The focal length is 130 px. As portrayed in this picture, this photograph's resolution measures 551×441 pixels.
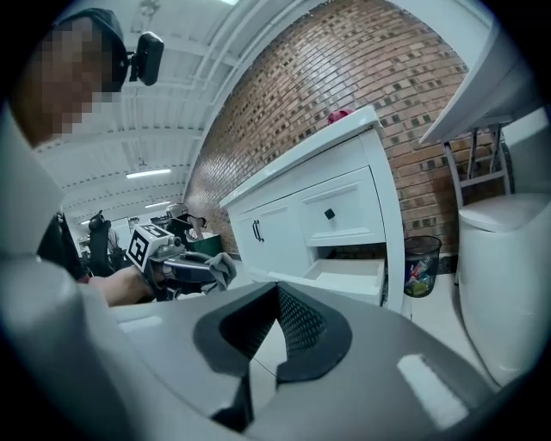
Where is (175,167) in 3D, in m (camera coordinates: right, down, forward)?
(-2.997, -1.510, 3.117)

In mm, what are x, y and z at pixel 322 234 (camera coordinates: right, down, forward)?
(165, 58, 456)

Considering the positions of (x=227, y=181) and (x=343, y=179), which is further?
(x=227, y=181)

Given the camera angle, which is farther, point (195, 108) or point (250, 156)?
point (195, 108)

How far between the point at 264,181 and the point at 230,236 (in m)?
1.864

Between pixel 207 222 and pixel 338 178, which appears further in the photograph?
pixel 207 222

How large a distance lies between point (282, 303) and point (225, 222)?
2.327 meters

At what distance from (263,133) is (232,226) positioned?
944mm

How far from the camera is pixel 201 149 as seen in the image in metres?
2.468

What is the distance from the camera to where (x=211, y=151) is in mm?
2070

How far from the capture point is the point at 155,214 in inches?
162.16

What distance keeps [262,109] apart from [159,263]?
1.476 m

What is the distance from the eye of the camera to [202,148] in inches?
93.83

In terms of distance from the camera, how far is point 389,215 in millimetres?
287

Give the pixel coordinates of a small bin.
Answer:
[419, 263]

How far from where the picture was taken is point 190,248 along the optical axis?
2.288m

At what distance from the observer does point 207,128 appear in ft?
6.672

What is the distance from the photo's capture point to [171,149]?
2.475 meters
